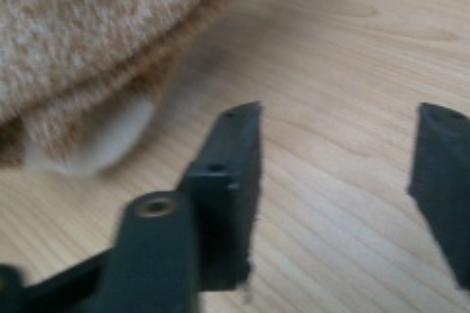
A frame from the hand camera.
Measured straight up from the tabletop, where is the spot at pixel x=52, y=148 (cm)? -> Its height is 3.7 centimetres.
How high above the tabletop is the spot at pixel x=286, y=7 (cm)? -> It's 0.0 centimetres up.
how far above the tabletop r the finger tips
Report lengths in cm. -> The drop is 6.6 centimetres.
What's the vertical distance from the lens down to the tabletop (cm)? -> The camera is at 15.7 centimetres.
